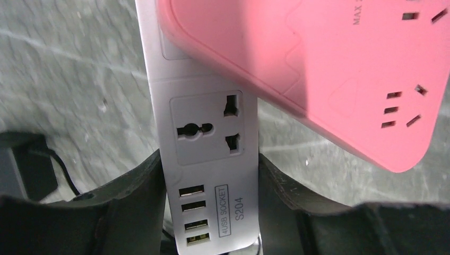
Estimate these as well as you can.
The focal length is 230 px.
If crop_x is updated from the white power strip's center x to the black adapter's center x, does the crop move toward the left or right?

left

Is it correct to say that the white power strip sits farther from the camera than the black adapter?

no

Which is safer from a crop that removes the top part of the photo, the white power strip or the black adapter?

the black adapter

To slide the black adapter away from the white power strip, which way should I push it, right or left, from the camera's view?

left

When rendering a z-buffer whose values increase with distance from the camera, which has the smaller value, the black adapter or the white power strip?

the white power strip

